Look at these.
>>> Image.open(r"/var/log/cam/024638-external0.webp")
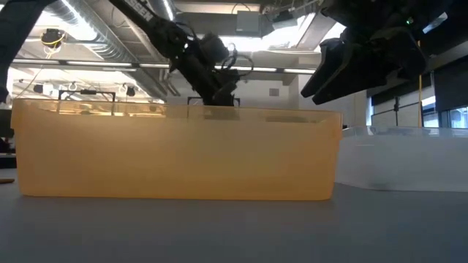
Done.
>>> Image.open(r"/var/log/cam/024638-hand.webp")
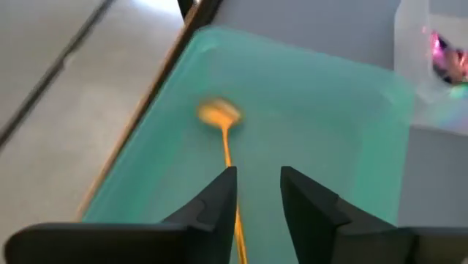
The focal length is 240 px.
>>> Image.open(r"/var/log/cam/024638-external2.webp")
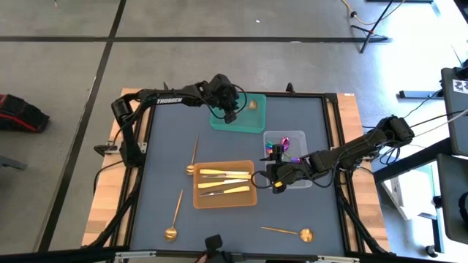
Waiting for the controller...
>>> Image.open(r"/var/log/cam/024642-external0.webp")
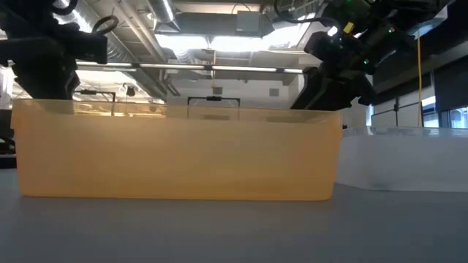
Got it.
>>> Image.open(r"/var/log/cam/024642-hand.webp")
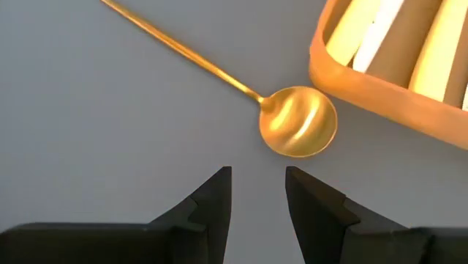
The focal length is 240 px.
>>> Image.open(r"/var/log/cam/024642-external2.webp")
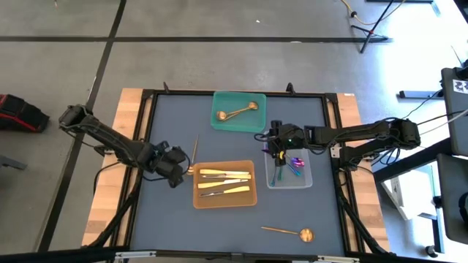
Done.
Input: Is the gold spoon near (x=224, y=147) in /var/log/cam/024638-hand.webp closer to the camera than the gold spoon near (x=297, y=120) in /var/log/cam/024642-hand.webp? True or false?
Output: false
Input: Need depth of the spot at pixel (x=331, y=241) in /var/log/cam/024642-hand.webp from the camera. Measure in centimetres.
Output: 6.5 centimeters
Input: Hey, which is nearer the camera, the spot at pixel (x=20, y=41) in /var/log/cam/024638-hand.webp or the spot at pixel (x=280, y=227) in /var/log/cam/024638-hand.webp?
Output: the spot at pixel (x=280, y=227) in /var/log/cam/024638-hand.webp
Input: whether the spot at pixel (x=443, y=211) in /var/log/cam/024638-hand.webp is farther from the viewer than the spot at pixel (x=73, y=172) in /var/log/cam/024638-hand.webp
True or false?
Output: false
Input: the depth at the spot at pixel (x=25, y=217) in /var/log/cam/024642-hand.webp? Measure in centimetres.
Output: 19.9 centimeters
